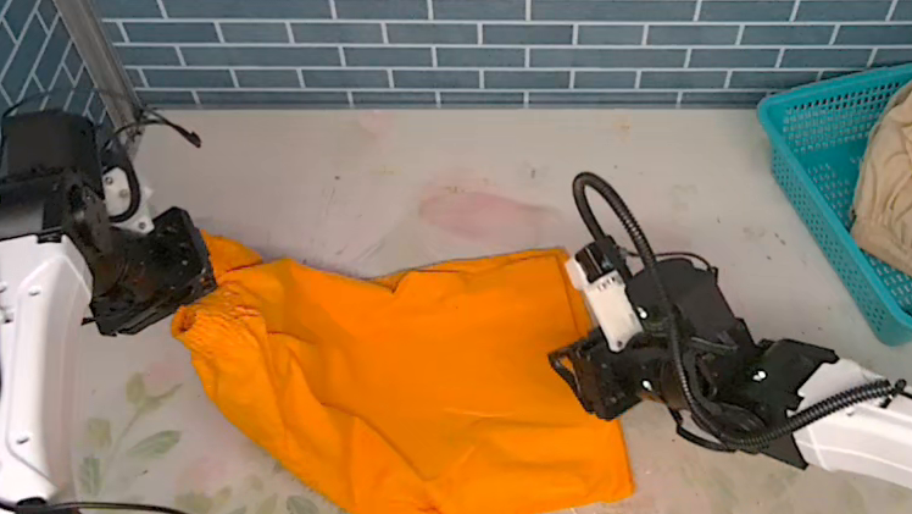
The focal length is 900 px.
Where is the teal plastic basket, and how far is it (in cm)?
(816, 132), 116.7 cm
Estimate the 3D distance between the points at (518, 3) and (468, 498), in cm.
61.0
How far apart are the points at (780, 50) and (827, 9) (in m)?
0.09
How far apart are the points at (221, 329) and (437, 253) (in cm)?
39.1
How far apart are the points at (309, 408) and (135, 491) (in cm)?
23.3
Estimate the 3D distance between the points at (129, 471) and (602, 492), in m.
0.48
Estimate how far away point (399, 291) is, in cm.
102.0
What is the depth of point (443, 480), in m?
0.86
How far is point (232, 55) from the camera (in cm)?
122.7
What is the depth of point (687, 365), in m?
0.66
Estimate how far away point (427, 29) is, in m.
1.18
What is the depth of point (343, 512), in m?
0.87
